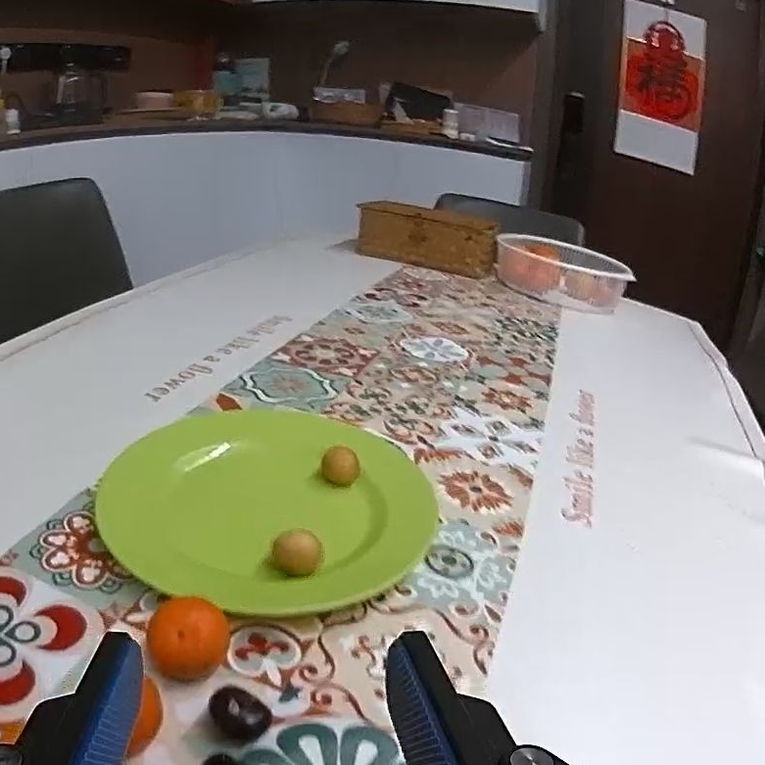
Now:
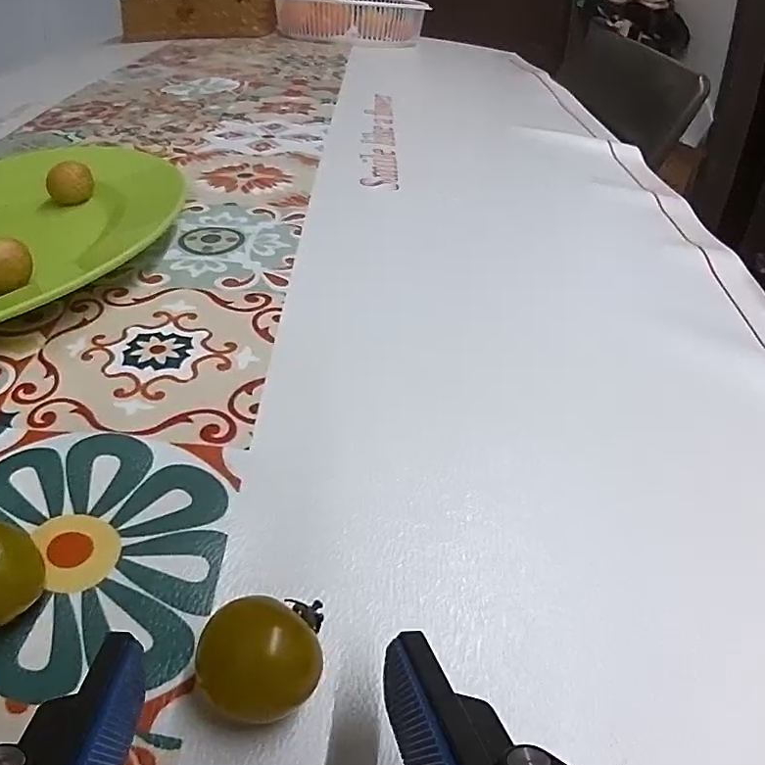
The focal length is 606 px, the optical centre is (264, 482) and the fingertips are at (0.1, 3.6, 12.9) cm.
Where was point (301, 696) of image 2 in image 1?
out of view
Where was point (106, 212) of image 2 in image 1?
[369, 509]
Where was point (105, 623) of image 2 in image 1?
out of view
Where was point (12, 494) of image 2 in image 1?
[300, 753]
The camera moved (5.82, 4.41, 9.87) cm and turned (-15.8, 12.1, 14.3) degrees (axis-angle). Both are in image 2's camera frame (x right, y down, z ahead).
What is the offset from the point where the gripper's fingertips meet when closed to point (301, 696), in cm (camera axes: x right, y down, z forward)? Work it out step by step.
In image 1: out of view, so can't triangulate
Estimated depth: about 12.1 cm
Right of the camera: about 0.8 cm
Down from the camera: about 4.5 cm
From the fingertips = (right, down, depth) - fingertips = (0.8, 4.5, 12.1) - (0.1, 3.6, 12.9) = (0.7, 0.9, -0.8) cm
If I closed now, would that point be between the fingertips? yes
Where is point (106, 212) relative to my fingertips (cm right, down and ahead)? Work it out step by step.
In image 1: (369, 509)
Lens distortion: too large to triangulate
Estimated depth: about 28.8 cm
Right of the camera: about -8.3 cm
Down from the camera: about -14.2 cm
From the fingertips = (right, down, depth) - fingertips = (-8.3, -14.2, 28.8) - (0.1, 3.6, 12.9) = (-8.4, -17.8, 15.9) cm
If I closed now, would that point be between the fingertips? no
